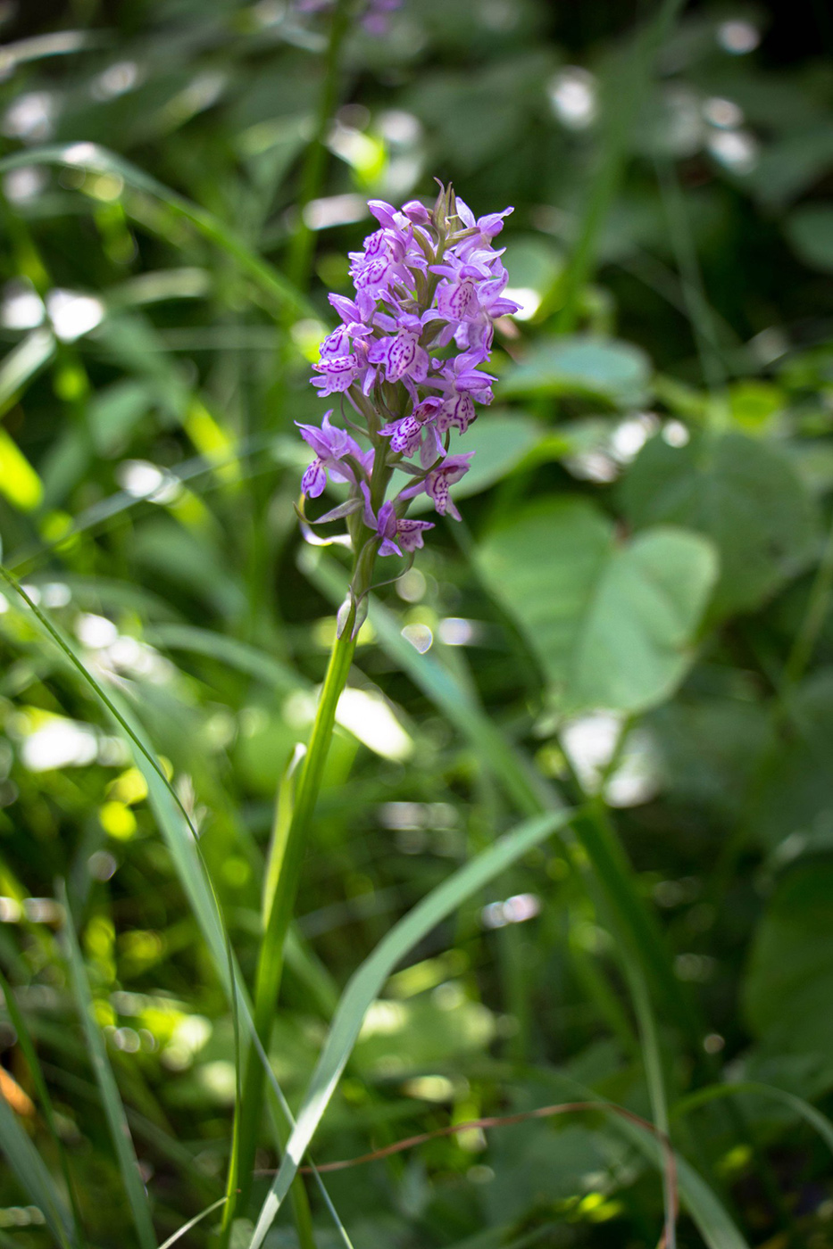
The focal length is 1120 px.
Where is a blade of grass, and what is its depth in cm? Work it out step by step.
Position in the image: (532, 795)
Endpoints: (318, 551), (704, 1034)
Size in pixels = sqrt((704 - 318)^2 + (1034 - 551)^2) = 618 px
True size: about 13.4 cm
Distance from the camera = focal length * true size / size in pixels = 1120 * 13.4 / 618 = 24.3 cm
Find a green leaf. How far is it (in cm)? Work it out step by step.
Position in the image: (599, 601)
Endpoints: (495, 531), (687, 664)
Size in pixels = sqrt((687 - 495)^2 + (664 - 531)^2) = 234 px
True size: about 5.8 cm
Distance from the camera = focal length * true size / size in pixels = 1120 * 5.8 / 234 = 27.8 cm
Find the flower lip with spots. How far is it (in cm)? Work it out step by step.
Position in the image: (393, 527)
Endpoints: (362, 492), (420, 546)
Size in pixels = sqrt((420 - 362)^2 + (546 - 492)^2) = 79 px
True size: about 1.2 cm
Distance from the camera = focal length * true size / size in pixels = 1120 * 1.2 / 79 = 17.0 cm
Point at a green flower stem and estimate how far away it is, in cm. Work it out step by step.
Position in the image: (283, 914)
Endpoints: (228, 1228), (353, 614)
Size in pixels = sqrt((353 - 228)^2 + (1228 - 614)^2) = 627 px
True size: about 9.9 cm
Distance from the camera = focal length * true size / size in pixels = 1120 * 9.9 / 627 = 17.7 cm
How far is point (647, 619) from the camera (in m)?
0.271
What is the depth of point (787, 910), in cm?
28.7
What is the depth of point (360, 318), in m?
0.158
